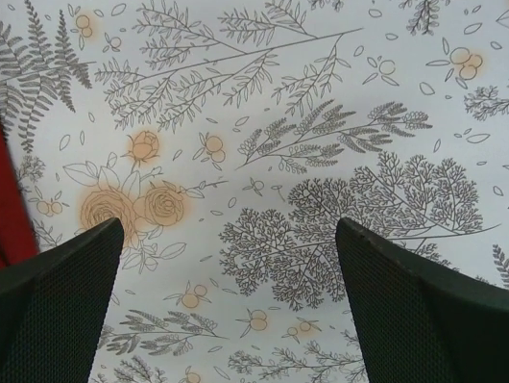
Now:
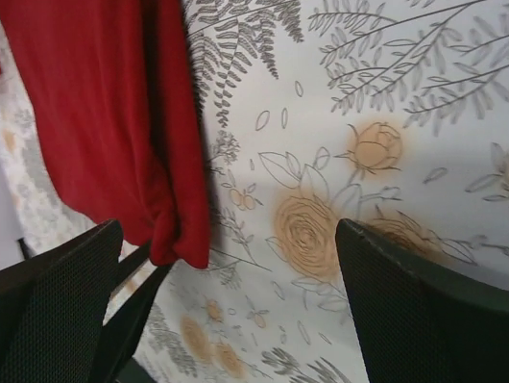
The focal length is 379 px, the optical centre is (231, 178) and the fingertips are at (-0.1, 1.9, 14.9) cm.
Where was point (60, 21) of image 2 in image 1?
out of view
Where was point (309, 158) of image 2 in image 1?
[103, 161]
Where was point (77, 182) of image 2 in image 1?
out of view
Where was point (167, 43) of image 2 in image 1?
out of view
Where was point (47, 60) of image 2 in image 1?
out of view
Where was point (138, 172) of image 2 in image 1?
out of view
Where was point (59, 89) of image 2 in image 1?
out of view
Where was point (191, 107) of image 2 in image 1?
out of view
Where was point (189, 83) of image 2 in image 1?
out of view
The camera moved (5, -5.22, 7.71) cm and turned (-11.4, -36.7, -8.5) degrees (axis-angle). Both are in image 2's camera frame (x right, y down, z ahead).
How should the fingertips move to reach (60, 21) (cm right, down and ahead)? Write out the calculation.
Same point in image 1: out of view, so can't triangulate
Depth ≈ 25.2 cm
Right of the camera = (x − centre x) × depth ÷ focal length = (60 − 231) × 25.2 ÷ 379 = -11.4 cm
Down from the camera = (y − centre y) × depth ÷ focal length = (21 − 178) × 25.2 ÷ 379 = -10.4 cm
Offset = (right, down, depth) − fingertips = (-11.4, -10.4, 25.2) − (-0.1, 1.9, 14.9) = (-11.3, -12.3, 10.3) cm
If I closed now, would that point be between the fingertips? no
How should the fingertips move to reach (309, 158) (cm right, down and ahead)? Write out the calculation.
Same point in image 1: (103, 161)
Lens distortion: small
Without the rotation = (103, 161) rotated by (11.4, 36.7, 8.5) degrees = (365, 81)
Parallax in y = 81 − 158 = -77 px
Pixels from centre = 81 − 178 = -97 px
Depth = (focal length × move down − pixels from centre × move ahead) ÷ parallax = (379 × (-5.22) − (-97) × 7.71) ÷ (-77) = (-1978.38 − (-747.87)) ÷ (-77) = -1230.51 ÷ (-77) = 16.0 cm
Right of the camera = (x − centre x) × depth ÷ focal length = (309 − 231) × 16.0 ÷ 379 = 3.3 cm
Down from the camera = (y − centre y) × depth ÷ focal length = (158 − 178) × 16.0 ÷ 379 = -0.8 cm
Offset = (right, down, depth) − fingertips = (3.3, -0.8, 16.0) − (-0.1, 1.9, 14.9) = (3.4, -2.7, 1.1) cm
If I closed now, would that point be between the fingertips? no
